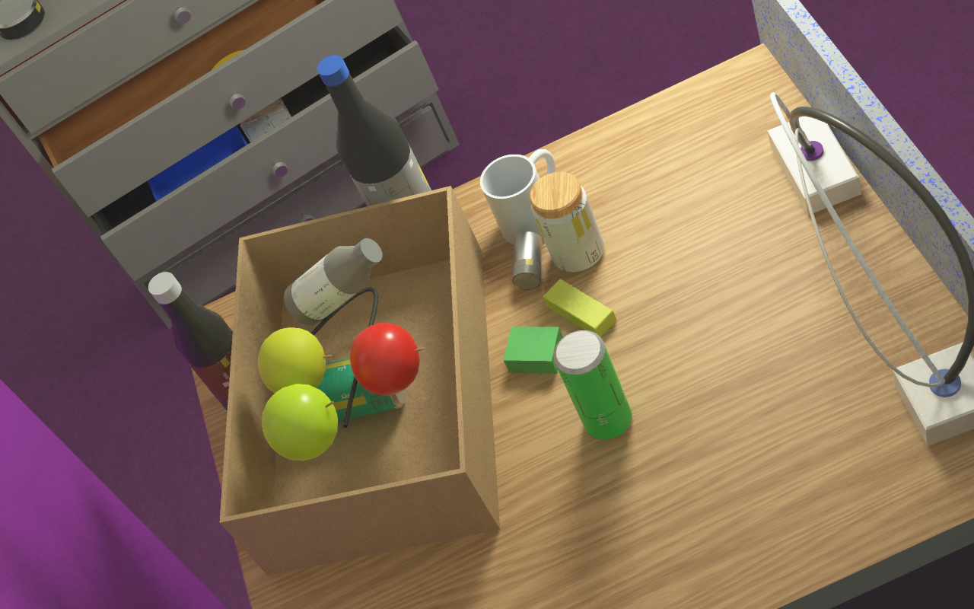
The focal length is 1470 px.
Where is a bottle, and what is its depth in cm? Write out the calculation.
Location: (370, 141)
Edges: (336, 145), (393, 116)
Apparent size = sqrt((393 - 336)**2 + (145 - 116)**2) = 64 px
Physical size ~ 7.0 cm
Distance = focal length * physical size / apparent size = 1470 * 7.0 / 64 = 160.8 cm
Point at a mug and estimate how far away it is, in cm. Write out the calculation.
Location: (510, 183)
Edges: (514, 154), (527, 231)
Apparent size = sqrt((527 - 514)**2 + (231 - 154)**2) = 78 px
Physical size ~ 9.1 cm
Distance = focal length * physical size / apparent size = 1470 * 9.1 / 78 = 171.5 cm
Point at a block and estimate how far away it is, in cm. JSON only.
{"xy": [579, 307], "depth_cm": 163.8}
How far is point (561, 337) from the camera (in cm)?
163.2
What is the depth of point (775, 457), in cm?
147.8
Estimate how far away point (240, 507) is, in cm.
152.9
